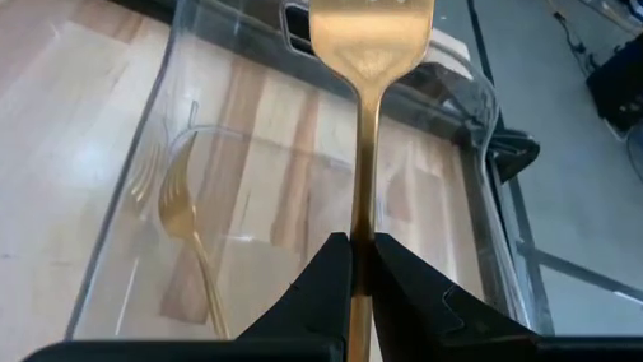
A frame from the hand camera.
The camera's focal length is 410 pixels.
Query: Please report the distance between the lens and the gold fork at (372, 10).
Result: 0.09 meters
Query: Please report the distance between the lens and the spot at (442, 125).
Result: 0.36 meters
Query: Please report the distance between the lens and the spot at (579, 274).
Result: 1.73 meters
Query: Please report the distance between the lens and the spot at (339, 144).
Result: 0.31 meters
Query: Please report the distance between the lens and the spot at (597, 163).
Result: 2.37 meters
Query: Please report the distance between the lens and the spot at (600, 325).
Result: 1.60 meters
